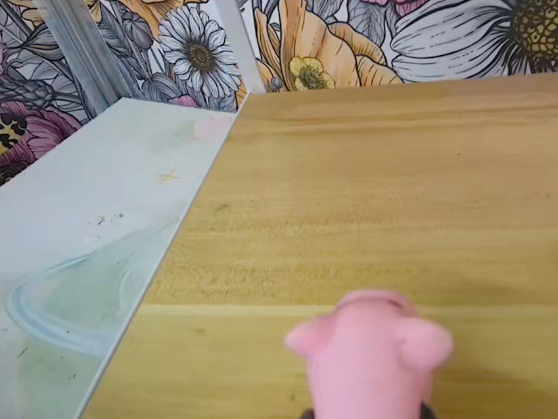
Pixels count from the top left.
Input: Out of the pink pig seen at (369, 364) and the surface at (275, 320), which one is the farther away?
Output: Of the pink pig seen at (369, 364) and the surface at (275, 320), the one farther from the camera is the surface at (275, 320).
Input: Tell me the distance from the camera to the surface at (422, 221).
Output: The camera depth at the surface at (422, 221) is 165 millimeters.
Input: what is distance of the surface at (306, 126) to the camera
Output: The surface at (306, 126) is at a depth of 231 millimeters.
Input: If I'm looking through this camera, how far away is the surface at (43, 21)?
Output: Seen from the camera, the surface at (43, 21) lies at a depth of 654 millimeters.
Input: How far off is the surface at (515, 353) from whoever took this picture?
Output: The camera sees the surface at (515, 353) at a depth of 120 millimeters.
